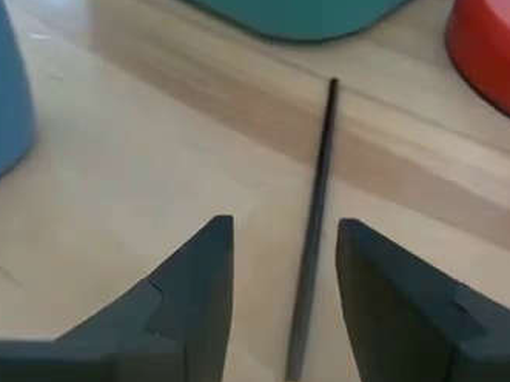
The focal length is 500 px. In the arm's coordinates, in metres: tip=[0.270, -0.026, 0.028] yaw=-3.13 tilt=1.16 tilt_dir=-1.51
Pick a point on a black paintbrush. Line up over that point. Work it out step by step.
Black paintbrush: at (315, 207)
Where the gripper would land: (298, 344)
Offset right in the picture ≈ 0.010 m
Offset up in the picture ≈ 0.048 m
Picture right, in the arm's axes = (cos(yaw), sin(yaw)) = (cos(-3.13), sin(-3.13)) = (-1.000, -0.012)
Picture up, in the arm's axes = (-sin(yaw), cos(yaw)) = (0.012, -1.000)
Move = offset right × picture right + offset up × picture up = 0.010 × (-1.000, -0.012) + 0.048 × (0.012, -1.000) = (-0.009, -0.048) m
Target = tip + move = (0.270, -0.026) + (-0.009, -0.048) = (0.261, -0.074) m
Length of the move = √((-0.009)² + (-0.048)²) = 0.049 m
Lined up already (within 0.02 m)? 0.049 ≥ 0.02, so no
